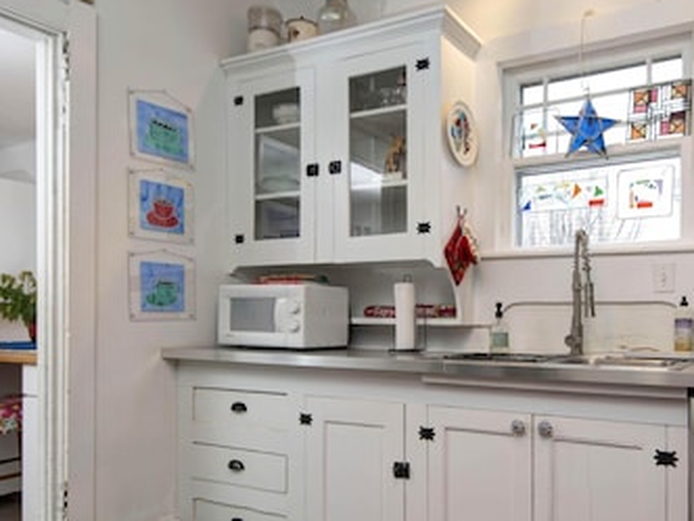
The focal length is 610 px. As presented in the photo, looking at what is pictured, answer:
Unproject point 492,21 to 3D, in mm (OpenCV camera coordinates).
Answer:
(658, -1053, 2752)

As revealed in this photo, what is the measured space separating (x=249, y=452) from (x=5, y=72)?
2595 mm

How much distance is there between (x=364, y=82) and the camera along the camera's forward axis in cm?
279

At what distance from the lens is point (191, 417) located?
113 inches

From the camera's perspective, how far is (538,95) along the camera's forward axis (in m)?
2.69

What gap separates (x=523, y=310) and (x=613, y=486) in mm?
946

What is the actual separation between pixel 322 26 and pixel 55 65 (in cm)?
113

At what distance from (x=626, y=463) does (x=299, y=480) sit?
1.29 metres

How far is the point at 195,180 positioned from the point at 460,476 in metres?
1.88

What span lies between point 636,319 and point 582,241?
0.37 meters

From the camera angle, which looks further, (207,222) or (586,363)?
(207,222)

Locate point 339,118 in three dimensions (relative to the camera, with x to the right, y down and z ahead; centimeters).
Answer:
(-1, -61, 280)

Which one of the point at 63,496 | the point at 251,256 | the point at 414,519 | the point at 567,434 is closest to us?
the point at 567,434

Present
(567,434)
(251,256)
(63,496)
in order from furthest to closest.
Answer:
(251,256)
(63,496)
(567,434)

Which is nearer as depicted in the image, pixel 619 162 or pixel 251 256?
pixel 619 162

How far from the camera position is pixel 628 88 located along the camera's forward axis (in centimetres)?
242

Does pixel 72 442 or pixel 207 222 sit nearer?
pixel 72 442

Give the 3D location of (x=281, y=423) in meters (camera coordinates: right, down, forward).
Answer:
(-0.25, 0.66, 2.51)

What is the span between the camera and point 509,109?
2.72 meters

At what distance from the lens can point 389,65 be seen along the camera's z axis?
8.76 ft

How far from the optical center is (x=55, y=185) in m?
2.63

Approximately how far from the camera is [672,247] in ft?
7.05

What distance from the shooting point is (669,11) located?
2255mm
